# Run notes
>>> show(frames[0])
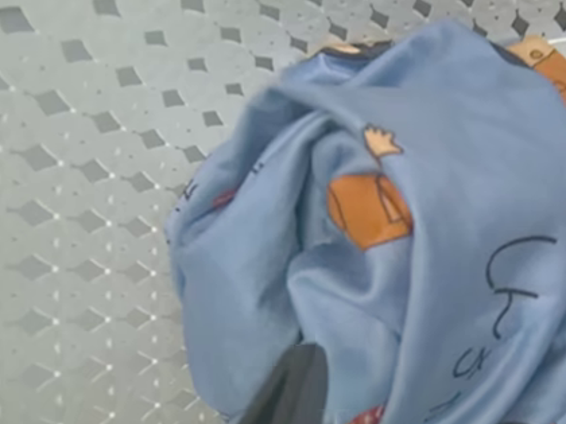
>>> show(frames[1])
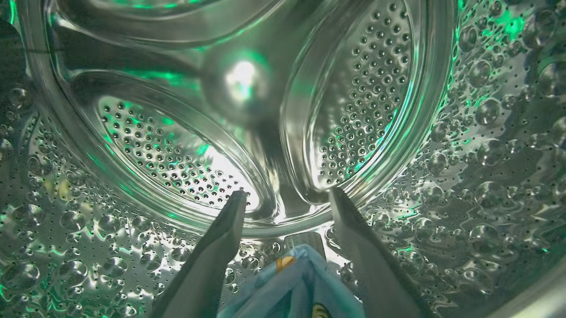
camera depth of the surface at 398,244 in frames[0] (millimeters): 111
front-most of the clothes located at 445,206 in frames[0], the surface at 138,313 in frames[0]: clothes located at 445,206 in frames[0]
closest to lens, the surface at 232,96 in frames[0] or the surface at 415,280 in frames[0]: surface at 415,280 in frames[0]
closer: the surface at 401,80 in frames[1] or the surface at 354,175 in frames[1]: surface at 401,80 in frames[1]
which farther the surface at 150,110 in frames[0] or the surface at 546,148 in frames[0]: surface at 150,110 in frames[0]
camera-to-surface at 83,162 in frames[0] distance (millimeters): 180
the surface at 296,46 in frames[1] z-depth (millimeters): 220
